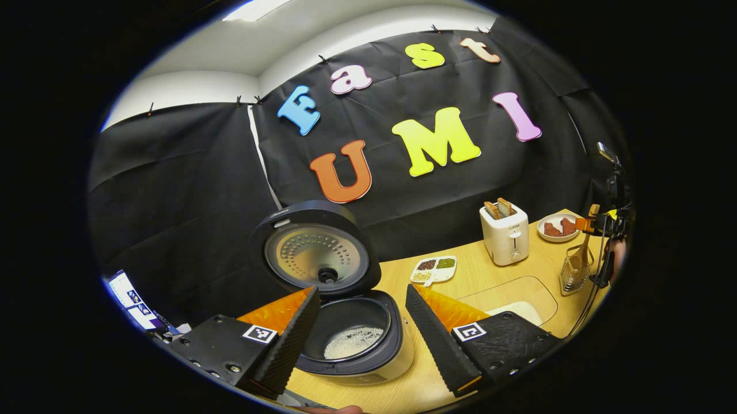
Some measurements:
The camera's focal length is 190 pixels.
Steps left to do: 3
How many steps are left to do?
3 steps
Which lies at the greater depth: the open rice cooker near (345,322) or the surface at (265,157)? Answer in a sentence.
That would be the surface at (265,157).
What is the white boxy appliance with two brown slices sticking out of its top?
A toaster
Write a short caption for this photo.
A gripper reaches toward a wooden table of kitchen items in front of a black curtain with colorful letters.
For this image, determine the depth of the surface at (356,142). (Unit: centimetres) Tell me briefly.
About 82.7 centimeters.
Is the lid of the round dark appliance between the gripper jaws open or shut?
Open
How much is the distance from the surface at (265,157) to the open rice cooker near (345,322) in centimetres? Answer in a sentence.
I get 106.8 centimeters.
